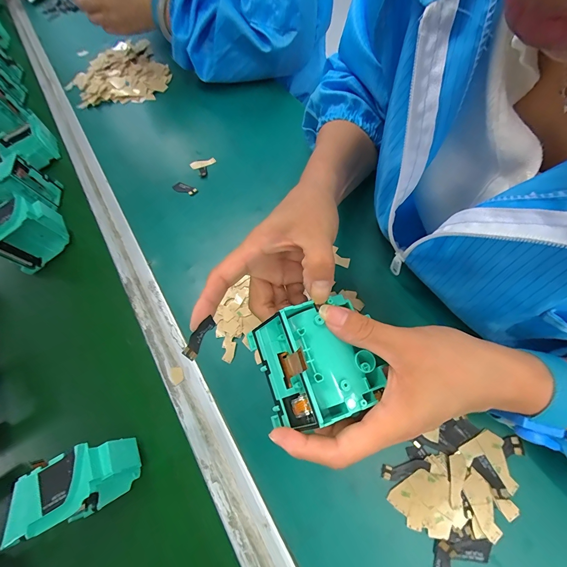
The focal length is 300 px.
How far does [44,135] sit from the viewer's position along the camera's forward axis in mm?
471

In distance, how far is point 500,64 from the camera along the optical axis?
168 mm

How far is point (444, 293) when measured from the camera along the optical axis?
0.240 m

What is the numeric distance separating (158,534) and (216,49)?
0.591 metres

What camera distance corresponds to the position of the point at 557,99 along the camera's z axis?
0.169 meters

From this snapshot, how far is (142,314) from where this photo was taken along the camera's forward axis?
34.0 cm

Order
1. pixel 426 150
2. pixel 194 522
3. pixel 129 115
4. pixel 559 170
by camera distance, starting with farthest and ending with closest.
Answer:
pixel 129 115 > pixel 194 522 > pixel 426 150 > pixel 559 170

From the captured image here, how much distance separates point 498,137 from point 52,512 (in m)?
0.392

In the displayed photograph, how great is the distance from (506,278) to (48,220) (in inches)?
18.88

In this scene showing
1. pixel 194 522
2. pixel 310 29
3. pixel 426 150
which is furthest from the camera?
pixel 310 29

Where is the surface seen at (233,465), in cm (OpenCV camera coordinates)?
(-4.4, 16.0, 26.2)

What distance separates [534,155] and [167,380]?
34.6cm

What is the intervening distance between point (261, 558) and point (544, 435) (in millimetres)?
221

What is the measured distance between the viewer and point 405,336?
0.177 meters

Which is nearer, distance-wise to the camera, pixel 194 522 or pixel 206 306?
pixel 206 306

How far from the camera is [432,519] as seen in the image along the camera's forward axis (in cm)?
21.9

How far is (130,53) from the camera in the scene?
569 mm

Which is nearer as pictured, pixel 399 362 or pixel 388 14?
pixel 399 362

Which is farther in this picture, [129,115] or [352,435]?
[129,115]

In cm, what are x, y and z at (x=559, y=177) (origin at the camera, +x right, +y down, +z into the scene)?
(12.9, -5.0, 13.9)

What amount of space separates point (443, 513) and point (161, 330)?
29.9 cm

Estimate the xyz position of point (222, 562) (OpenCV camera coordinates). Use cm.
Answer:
(-5.0, 22.9, 24.5)

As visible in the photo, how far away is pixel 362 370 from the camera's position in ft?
0.634
